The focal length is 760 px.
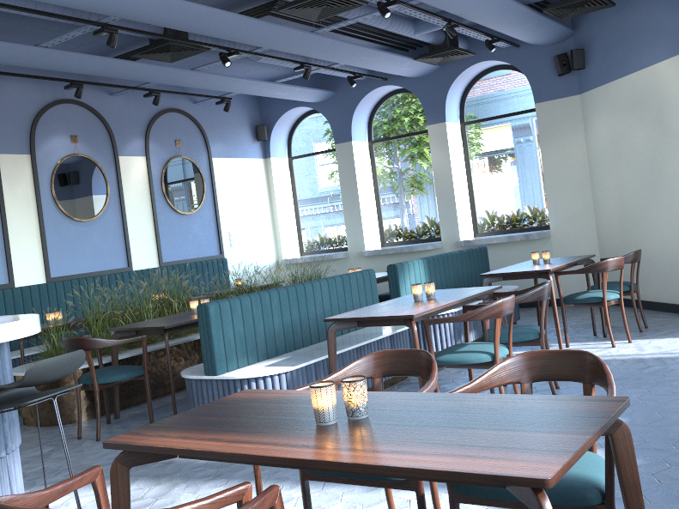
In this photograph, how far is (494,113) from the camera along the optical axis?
35.5ft

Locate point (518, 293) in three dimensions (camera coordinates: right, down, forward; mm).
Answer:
(1346, 295, 5732)

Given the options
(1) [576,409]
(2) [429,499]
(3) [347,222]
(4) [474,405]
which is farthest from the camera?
(3) [347,222]

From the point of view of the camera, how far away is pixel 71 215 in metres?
9.34

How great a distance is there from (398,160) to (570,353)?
9146mm

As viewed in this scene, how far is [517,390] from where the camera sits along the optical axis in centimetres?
490

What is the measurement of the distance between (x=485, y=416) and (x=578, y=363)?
0.76 m

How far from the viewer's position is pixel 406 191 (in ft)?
38.5

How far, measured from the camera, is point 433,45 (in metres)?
9.88

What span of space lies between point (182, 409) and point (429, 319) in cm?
267

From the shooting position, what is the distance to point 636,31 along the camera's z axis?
831 centimetres

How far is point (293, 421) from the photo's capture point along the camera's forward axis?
236 centimetres

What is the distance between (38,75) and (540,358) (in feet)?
24.3

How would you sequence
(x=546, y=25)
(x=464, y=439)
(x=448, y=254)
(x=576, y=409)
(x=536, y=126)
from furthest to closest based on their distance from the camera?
(x=536, y=126) > (x=546, y=25) > (x=448, y=254) > (x=576, y=409) > (x=464, y=439)

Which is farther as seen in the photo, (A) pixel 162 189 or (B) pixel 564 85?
(A) pixel 162 189

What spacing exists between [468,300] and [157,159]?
20.4ft

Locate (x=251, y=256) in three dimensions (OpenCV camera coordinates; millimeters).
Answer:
(-1402, 26, 12060)

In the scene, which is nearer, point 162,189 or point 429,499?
point 429,499

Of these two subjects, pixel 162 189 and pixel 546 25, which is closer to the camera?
pixel 546 25

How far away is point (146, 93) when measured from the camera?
10526 mm

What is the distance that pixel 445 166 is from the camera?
10.8 metres

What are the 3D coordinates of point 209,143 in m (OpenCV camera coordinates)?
(-1.97, -1.68, 11.49)

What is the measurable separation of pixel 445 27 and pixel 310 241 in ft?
17.5
